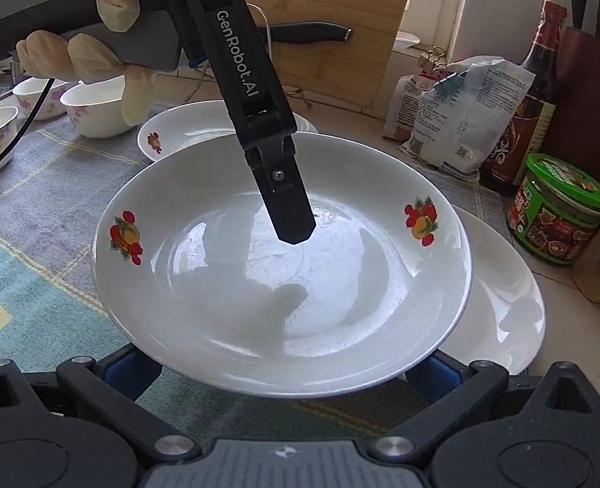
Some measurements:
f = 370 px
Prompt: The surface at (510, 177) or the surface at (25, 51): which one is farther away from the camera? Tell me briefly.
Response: The surface at (510, 177) lies farther out.

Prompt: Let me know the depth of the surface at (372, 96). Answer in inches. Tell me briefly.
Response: The depth is 15.3 in.

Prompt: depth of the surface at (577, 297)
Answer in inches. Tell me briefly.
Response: Somewhere near 10.8 in.

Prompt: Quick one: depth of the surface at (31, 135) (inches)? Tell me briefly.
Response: Looks like 14.1 in.

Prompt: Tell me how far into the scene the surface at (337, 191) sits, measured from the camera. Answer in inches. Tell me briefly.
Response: I'd estimate 8.0 in.

